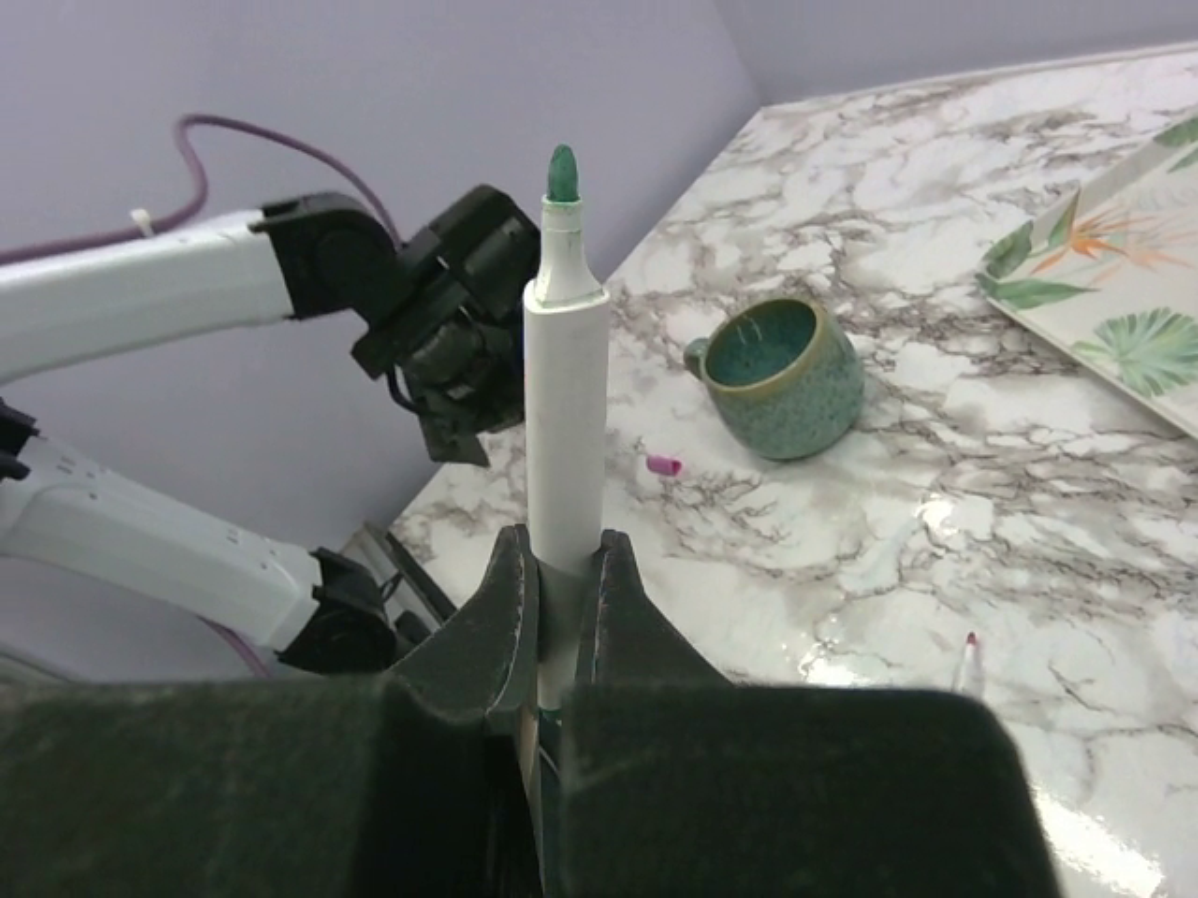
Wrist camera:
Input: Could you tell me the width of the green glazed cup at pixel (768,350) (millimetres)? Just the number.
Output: 97
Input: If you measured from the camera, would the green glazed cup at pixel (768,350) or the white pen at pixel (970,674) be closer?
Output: white pen
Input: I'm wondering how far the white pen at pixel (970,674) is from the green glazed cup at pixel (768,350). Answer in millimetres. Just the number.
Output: 280
